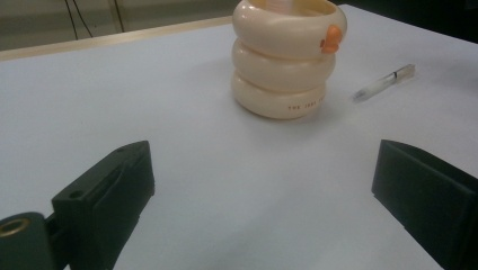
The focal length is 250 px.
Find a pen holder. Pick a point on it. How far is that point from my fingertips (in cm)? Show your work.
Where the fingertips would meet: pixel (260, 151), depth: about 11.4 cm
Pen holder: pixel (285, 44), depth: about 19.5 cm
Ahead = object depth - fingertip depth = 19.5 - 11.4 = 8.1 cm
Right of the fingertips: about 2.7 cm
Down from the fingertips: about -8.0 cm
Straight-line distance = sqrt(ahead^2 + right^2 + down^2) = sqrt(8.1^2 + 2.7^2 + (-8.0)^2) = 11.7 cm
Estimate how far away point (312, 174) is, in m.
0.202
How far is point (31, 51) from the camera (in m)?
0.380
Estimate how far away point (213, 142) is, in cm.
22.4
